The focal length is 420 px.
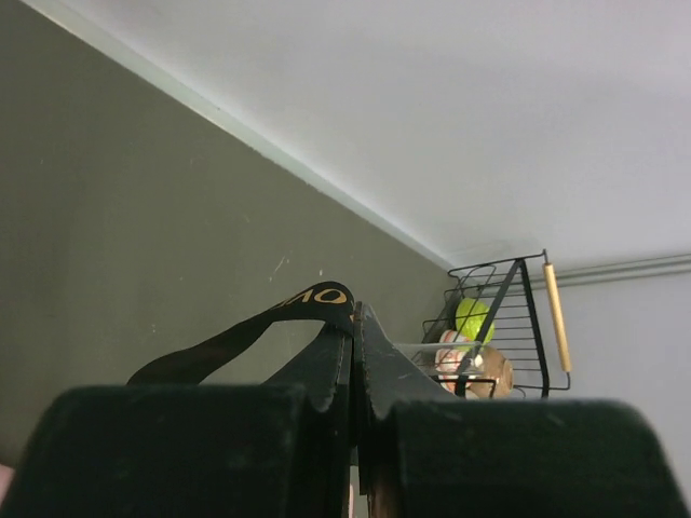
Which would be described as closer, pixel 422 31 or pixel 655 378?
pixel 422 31

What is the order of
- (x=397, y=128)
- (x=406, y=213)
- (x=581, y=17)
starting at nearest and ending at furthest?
(x=581, y=17), (x=397, y=128), (x=406, y=213)

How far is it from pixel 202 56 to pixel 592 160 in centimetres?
50.1

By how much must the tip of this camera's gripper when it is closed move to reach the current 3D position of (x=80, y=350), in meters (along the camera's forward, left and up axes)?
(0.193, 0.223, -0.055)

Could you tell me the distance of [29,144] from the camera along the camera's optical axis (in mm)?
338

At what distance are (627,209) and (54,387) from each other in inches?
31.11

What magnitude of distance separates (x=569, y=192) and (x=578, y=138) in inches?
5.44

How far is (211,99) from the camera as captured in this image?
0.485 m

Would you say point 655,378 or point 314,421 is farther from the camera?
point 655,378

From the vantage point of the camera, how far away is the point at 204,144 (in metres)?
0.470

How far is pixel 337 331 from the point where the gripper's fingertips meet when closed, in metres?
0.036

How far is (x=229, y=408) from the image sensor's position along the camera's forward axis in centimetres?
3.3

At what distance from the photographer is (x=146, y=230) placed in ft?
1.319

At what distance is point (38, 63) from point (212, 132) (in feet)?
0.549

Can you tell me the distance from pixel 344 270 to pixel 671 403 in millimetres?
675

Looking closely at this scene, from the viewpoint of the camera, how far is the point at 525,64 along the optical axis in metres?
0.421

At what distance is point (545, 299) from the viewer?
0.978m

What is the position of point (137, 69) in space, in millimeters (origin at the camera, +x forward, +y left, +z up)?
(422, 216, 192)

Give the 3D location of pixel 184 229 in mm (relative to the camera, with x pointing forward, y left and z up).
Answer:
(433, 172, 31)

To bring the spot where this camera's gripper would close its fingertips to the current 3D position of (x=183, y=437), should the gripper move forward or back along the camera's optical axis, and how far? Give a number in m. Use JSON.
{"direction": "back", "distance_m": 0.118}

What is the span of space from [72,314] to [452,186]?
513 millimetres

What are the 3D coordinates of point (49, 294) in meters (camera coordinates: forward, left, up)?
(0.331, 0.240, -0.027)

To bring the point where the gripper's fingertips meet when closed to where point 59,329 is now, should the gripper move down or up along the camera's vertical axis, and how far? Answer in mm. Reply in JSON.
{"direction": "down", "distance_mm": 37}

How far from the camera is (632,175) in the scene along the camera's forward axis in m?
0.588

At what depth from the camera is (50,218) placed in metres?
0.340

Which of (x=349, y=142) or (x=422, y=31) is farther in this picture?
(x=349, y=142)

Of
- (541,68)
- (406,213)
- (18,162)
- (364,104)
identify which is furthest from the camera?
(406,213)
